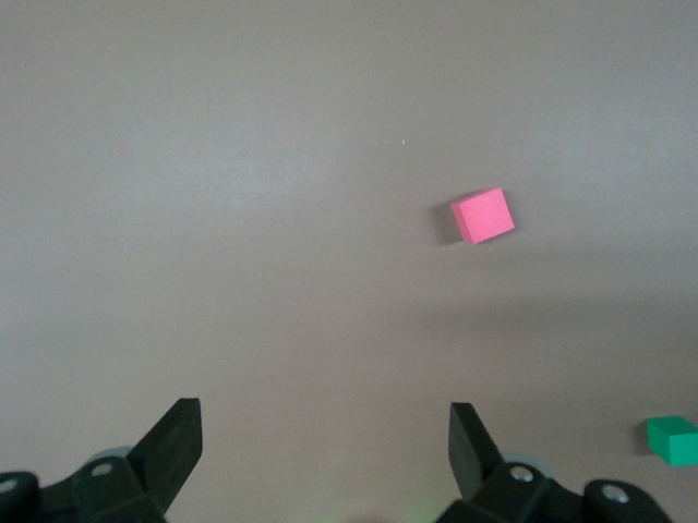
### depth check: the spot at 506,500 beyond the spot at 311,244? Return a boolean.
False

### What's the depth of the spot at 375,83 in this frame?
It's roughly 60.5 cm from the lens.

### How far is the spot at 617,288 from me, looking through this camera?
The depth is 63.2 cm.

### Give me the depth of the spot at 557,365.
Looks like 65.4 cm.

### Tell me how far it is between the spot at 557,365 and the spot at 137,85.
Roughly 76.5 cm in a straight line.

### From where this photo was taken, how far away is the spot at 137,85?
Roughly 62.0 cm from the viewpoint.

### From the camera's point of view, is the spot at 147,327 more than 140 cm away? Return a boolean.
False

